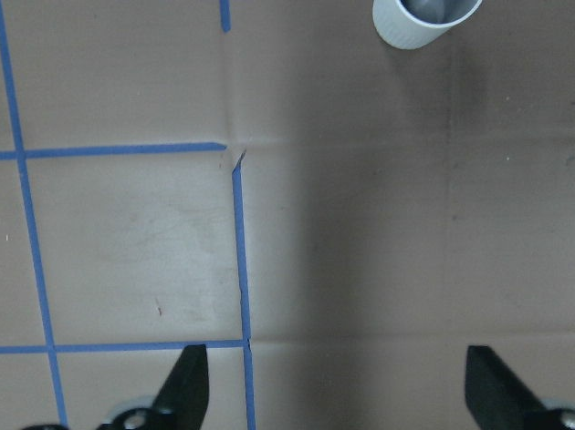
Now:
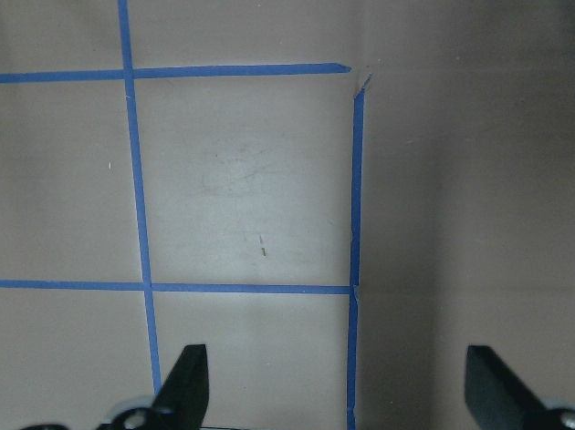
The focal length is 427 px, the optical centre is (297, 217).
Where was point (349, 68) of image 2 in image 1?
[224, 146]
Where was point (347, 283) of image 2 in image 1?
[240, 337]
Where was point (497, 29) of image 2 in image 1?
[352, 110]
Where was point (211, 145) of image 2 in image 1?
[103, 216]
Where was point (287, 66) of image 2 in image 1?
[169, 144]
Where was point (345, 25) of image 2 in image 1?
[218, 109]
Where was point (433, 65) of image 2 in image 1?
[300, 141]
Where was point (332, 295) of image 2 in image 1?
[227, 349]
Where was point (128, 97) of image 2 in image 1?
[21, 175]
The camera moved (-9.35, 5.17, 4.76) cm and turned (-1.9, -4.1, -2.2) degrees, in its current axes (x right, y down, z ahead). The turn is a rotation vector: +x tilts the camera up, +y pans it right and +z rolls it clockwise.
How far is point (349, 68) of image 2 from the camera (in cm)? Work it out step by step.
Same point in image 1: (224, 146)
Lens distortion: small
With the camera's turn undone = (224, 146) rotated by (1.9, 4.1, 2.2) degrees = (258, 130)
Disparity in x = 258 - 349 = -91 px
Pixels from centre = 258 - 297 = -39 px
Depth = (focal length × move right - pixels from centre × move ahead) / disparity = (427 × (-9.35) - (-39) × 4.76) / (-91) = (-3992.45 - (-185.64)) / (-91) = -3806.81 / (-91) = 41.8 cm
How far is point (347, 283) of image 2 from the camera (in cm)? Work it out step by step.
Same point in image 1: (240, 337)
Lens distortion: small
With the camera's turn undone = (240, 337) rotated by (1.9, 4.1, 2.2) degrees = (267, 319)
Disparity in x = 267 - 347 = -80 px
Pixels from centre = 267 - 297 = -30 px
Depth = (focal length × move right - pixels from centre × move ahead) / disparity = (427 × (-9.35) - (-30) × 4.76) / (-80) = (-3992.45 - (-142.8)) / (-80) = -3849.65 / (-80) = 48.1 cm
